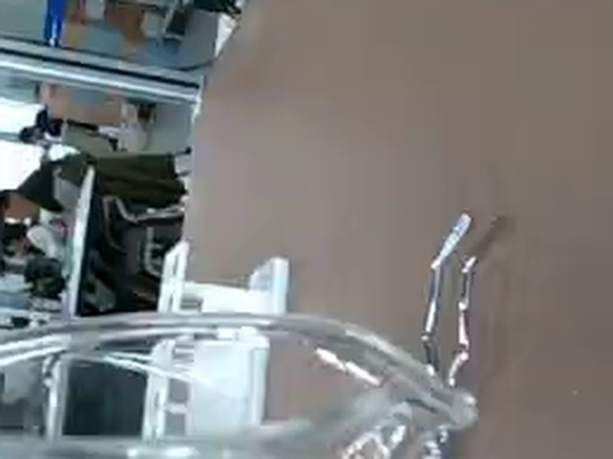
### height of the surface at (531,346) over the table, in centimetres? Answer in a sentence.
The surface at (531,346) is 0.0 cm above the table.

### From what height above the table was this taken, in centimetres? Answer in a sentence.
The lens's height over the table is 22.8 cm.

